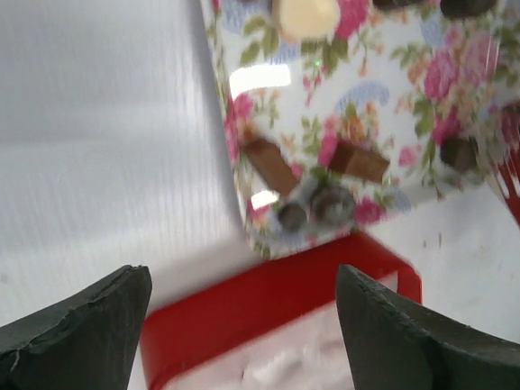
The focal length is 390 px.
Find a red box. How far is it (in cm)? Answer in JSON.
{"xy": [223, 317], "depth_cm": 24.2}
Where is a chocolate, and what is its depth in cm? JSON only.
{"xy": [358, 162], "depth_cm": 24.4}
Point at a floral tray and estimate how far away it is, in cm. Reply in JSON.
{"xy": [390, 87], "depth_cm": 24.5}
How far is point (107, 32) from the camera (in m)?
0.183
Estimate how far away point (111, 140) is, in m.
0.205
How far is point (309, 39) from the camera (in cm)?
21.4
